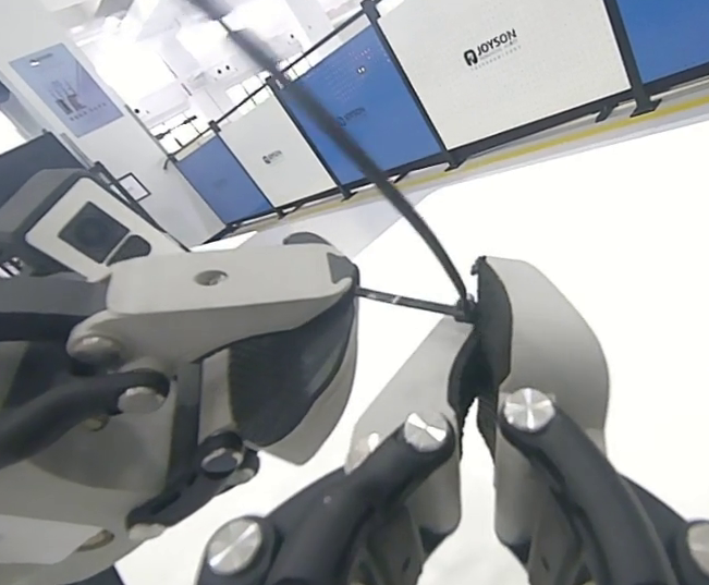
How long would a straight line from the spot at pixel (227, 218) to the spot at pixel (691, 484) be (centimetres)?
538.4 cm
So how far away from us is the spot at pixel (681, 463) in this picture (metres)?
0.181 m
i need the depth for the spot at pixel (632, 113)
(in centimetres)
213.1 cm
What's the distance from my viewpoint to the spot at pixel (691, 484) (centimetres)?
17.1 cm
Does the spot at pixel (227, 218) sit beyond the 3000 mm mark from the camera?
yes
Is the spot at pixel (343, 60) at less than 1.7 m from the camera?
no
